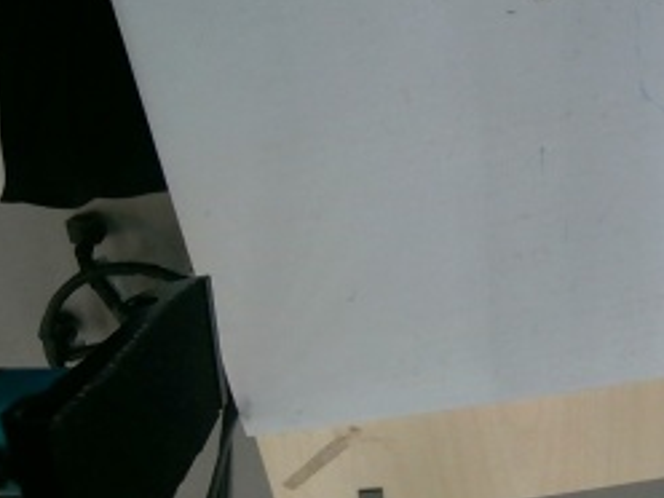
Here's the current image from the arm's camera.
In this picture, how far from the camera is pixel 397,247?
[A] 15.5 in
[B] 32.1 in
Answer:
[A] 15.5 in
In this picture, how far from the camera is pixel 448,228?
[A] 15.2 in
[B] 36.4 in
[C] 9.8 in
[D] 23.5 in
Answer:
[A] 15.2 in
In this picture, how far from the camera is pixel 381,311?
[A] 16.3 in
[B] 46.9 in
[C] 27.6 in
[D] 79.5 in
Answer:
[A] 16.3 in
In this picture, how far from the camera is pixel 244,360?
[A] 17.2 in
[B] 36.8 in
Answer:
[A] 17.2 in
